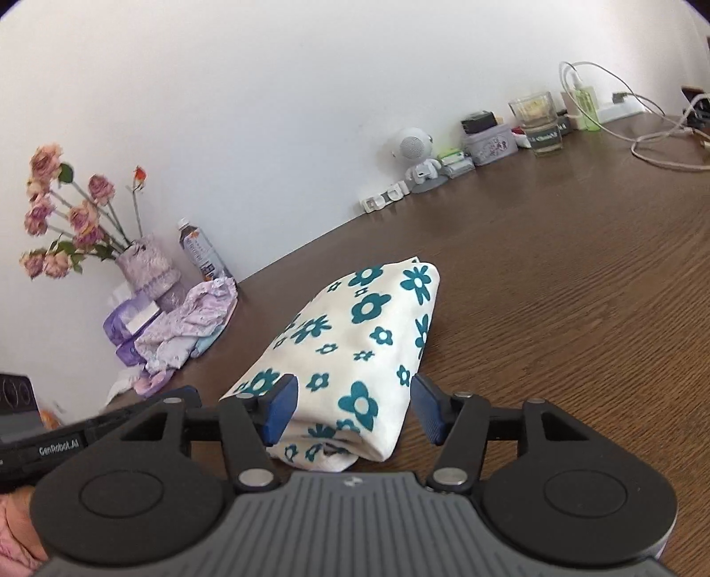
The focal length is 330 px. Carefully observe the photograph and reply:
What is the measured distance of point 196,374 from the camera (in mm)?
446

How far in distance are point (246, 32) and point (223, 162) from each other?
12.55 inches

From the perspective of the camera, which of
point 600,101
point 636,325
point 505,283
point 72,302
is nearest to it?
point 636,325

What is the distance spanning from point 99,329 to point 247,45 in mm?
998

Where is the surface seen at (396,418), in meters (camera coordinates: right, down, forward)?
(0.024, 0.067, 0.180)

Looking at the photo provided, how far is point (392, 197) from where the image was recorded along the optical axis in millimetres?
669

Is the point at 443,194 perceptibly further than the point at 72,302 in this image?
No

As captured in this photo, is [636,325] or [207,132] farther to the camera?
[207,132]

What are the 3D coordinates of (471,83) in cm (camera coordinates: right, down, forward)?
(25.5, -47.4, 58.0)

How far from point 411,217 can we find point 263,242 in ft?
1.255

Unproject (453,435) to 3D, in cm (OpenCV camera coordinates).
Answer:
(2.3, 3.2, 7.1)

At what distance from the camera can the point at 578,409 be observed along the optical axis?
0.461ft

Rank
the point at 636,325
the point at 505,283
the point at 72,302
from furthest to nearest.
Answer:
the point at 72,302 → the point at 505,283 → the point at 636,325

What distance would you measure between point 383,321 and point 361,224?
46.5 centimetres

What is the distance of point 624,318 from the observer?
6.42 inches

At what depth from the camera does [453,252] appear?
0.359 metres

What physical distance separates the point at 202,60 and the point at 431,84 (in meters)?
0.524

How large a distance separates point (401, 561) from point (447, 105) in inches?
29.90

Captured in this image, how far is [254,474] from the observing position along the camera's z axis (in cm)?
5.6

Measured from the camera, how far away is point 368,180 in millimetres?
695

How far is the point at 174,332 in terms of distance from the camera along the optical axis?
0.543 metres

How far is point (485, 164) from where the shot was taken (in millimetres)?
591

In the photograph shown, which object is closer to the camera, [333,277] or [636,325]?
[636,325]
